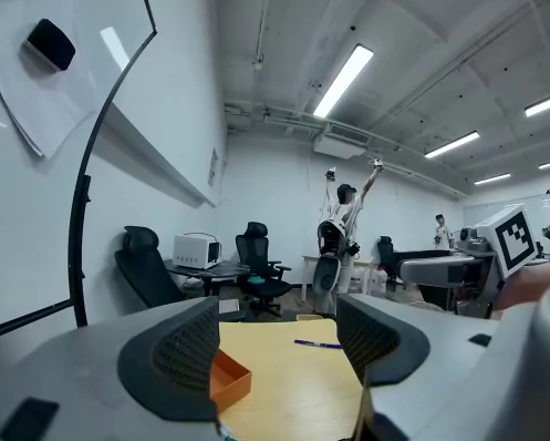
What's the 3D distance point column 267, row 358 to point column 251, row 344? approx. 7.1cm
How much distance lies between point column 308, row 344 and point column 263, row 133, point to point? approx. 356.9cm
Work out how far point column 267, row 358 is from the camera's viewpoint. approx. 35.7cm
